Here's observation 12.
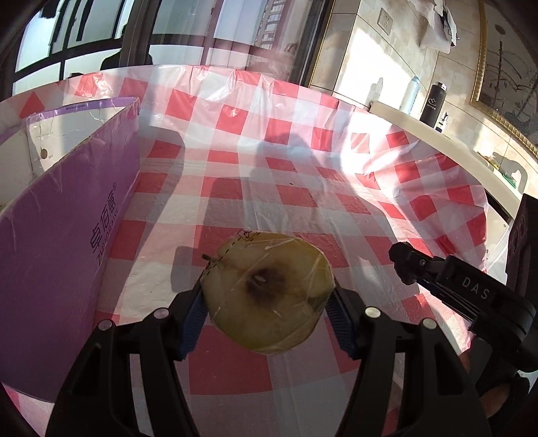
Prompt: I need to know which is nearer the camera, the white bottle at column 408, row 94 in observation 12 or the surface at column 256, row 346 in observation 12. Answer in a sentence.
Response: Of the two, the white bottle at column 408, row 94 in observation 12 and the surface at column 256, row 346 in observation 12, the one nearest the camera is the surface at column 256, row 346 in observation 12.

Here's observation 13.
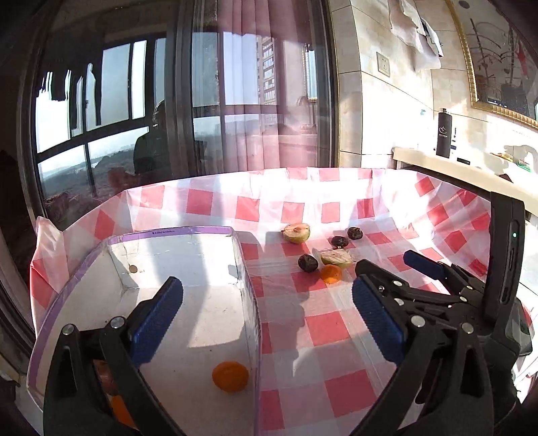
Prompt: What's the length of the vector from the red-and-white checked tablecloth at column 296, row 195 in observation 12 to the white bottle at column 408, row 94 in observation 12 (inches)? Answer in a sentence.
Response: From the red-and-white checked tablecloth at column 296, row 195 in observation 12 to the white bottle at column 408, row 94 in observation 12 it is 26.7 inches.

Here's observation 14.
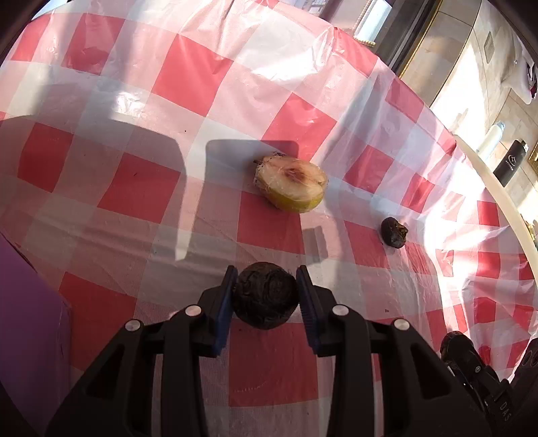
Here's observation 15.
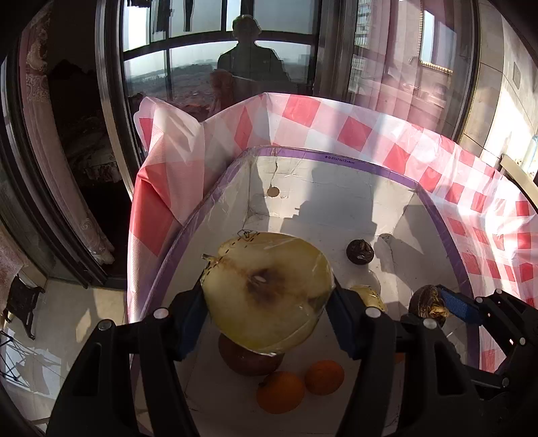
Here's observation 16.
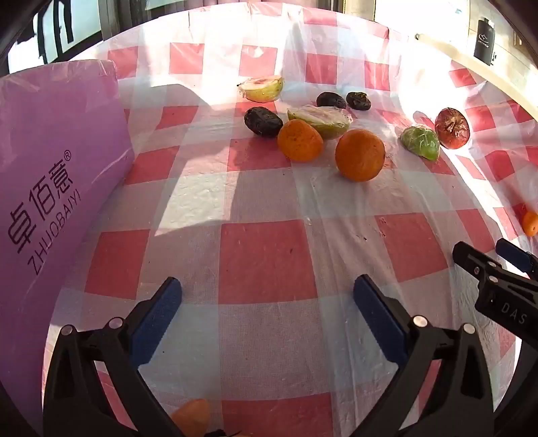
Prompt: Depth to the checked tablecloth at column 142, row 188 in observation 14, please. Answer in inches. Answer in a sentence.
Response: The image puts the checked tablecloth at column 142, row 188 in observation 14 at a depth of 5.5 inches.

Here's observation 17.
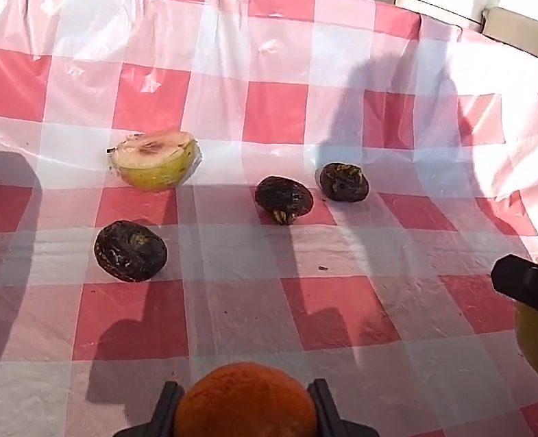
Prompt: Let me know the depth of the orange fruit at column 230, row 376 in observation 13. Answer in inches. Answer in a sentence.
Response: Looking through the camera, the orange fruit at column 230, row 376 in observation 13 is about 7.0 inches away.

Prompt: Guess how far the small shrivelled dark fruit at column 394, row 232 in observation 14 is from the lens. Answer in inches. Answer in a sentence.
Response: Measured from the camera, the small shrivelled dark fruit at column 394, row 232 in observation 14 is 8.4 inches away.

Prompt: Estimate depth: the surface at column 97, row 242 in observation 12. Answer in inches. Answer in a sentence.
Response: The depth of the surface at column 97, row 242 in observation 12 is 4.6 inches.

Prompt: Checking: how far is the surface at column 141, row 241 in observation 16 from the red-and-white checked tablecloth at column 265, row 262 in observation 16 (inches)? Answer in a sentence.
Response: A string stretched from the surface at column 141, row 241 in observation 16 to the red-and-white checked tablecloth at column 265, row 262 in observation 16 would measure 3.7 inches.

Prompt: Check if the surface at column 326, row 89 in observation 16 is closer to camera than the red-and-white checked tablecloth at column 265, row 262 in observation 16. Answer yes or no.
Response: no

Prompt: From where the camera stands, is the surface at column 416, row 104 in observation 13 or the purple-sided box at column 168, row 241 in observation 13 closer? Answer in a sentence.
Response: Of the purple-sided box at column 168, row 241 in observation 13 and the surface at column 416, row 104 in observation 13, the one nearer the lens is the purple-sided box at column 168, row 241 in observation 13.

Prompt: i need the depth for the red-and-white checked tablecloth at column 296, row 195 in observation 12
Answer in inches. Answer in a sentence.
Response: Looking through the camera, the red-and-white checked tablecloth at column 296, row 195 in observation 12 is about 12.6 inches away.

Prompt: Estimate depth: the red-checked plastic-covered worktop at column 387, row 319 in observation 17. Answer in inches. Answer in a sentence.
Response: The image puts the red-checked plastic-covered worktop at column 387, row 319 in observation 17 at a depth of 9.0 inches.

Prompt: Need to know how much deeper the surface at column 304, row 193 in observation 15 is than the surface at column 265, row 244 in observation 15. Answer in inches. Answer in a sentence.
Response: Seen from the camera, the surface at column 304, row 193 in observation 15 lies further off than the surface at column 265, row 244 in observation 15 by about 7.5 inches.

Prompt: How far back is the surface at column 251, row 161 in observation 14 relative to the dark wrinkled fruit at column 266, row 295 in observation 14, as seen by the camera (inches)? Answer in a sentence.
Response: The depth of the surface at column 251, row 161 in observation 14 exceeds that of the dark wrinkled fruit at column 266, row 295 in observation 14 by 3.6 inches.

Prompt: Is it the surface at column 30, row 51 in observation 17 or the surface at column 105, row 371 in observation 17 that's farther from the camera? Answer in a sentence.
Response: Of the pair the surface at column 30, row 51 in observation 17 and the surface at column 105, row 371 in observation 17, the one farther out is the surface at column 30, row 51 in observation 17.

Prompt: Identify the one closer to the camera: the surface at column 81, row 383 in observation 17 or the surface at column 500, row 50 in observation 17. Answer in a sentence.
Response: Of the two, the surface at column 81, row 383 in observation 17 and the surface at column 500, row 50 in observation 17, the one nearest the camera is the surface at column 81, row 383 in observation 17.

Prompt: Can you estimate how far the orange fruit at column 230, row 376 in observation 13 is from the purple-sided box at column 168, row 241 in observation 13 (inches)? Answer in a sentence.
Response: The purple-sided box at column 168, row 241 in observation 13 and the orange fruit at column 230, row 376 in observation 13 sit about 9.1 inches from each other.

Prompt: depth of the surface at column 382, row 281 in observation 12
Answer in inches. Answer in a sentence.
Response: The depth at the surface at column 382, row 281 in observation 12 is 8.5 inches.

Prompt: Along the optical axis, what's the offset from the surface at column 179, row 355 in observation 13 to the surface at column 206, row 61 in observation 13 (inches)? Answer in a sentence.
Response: Behind the surface at column 179, row 355 in observation 13, at a greater camera distance, sits the surface at column 206, row 61 in observation 13, by 8.5 inches.

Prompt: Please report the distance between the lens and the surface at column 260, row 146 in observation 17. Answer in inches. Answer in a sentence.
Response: The depth at the surface at column 260, row 146 in observation 17 is 14.6 inches.

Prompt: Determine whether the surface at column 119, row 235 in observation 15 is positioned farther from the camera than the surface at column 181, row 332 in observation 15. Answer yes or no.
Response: yes

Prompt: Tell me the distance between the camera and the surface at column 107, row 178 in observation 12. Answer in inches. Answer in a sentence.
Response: In camera coordinates, the surface at column 107, row 178 in observation 12 has a depth of 5.0 inches.

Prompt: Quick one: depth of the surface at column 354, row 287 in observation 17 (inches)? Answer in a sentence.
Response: From the lens, the surface at column 354, row 287 in observation 17 is about 9.8 inches away.

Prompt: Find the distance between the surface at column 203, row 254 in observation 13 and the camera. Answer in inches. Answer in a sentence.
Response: The distance between the lens and the surface at column 203, row 254 in observation 13 is 13.2 inches.

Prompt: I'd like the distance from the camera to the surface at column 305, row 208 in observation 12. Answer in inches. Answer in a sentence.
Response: The range from the camera to the surface at column 305, row 208 in observation 12 is 11.7 inches.

